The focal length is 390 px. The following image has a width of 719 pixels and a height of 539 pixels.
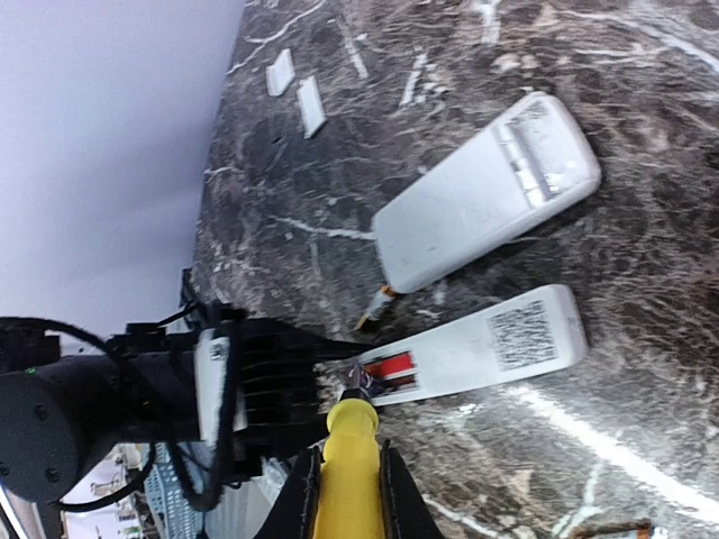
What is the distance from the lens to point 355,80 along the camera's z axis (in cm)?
28.0

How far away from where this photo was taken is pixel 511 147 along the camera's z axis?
0.537 feet

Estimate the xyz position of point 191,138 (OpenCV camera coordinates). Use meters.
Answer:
(-0.259, -0.217, 0.573)

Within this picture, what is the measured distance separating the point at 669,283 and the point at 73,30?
0.72m

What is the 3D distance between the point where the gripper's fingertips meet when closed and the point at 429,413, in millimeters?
140

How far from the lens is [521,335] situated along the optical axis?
0.16 meters

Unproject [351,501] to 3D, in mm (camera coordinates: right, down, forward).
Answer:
(0, 47, 68)

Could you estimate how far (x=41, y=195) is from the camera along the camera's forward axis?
18.36 inches

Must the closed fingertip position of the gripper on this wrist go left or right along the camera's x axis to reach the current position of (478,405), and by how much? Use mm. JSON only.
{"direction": "right", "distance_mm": 70}

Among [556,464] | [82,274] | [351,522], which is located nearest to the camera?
[351,522]

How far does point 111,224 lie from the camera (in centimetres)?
55.2

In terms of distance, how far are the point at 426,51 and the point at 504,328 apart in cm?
18.2

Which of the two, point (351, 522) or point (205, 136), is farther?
point (205, 136)

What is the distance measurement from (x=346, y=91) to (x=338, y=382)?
0.759 feet

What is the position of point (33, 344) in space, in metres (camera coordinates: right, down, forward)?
(-0.193, 0.045, 0.177)

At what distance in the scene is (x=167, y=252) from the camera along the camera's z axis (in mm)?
624

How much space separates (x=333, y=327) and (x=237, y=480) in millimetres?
144

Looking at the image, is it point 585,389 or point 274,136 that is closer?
point 585,389

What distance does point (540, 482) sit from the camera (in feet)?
0.52

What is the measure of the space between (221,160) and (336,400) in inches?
15.06

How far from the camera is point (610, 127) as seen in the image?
0.449 feet

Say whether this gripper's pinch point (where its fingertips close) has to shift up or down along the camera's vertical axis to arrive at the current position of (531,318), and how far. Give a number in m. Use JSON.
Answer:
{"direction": "up", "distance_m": 0.031}

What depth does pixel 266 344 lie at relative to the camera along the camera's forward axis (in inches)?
5.36

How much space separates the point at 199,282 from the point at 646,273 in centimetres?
58.6

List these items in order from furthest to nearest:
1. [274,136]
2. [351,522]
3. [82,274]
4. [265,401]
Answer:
1. [82,274]
2. [274,136]
3. [265,401]
4. [351,522]

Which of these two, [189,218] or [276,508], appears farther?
[189,218]

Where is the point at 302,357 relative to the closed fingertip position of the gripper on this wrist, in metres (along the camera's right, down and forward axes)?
(-0.017, -0.021, 0.042)
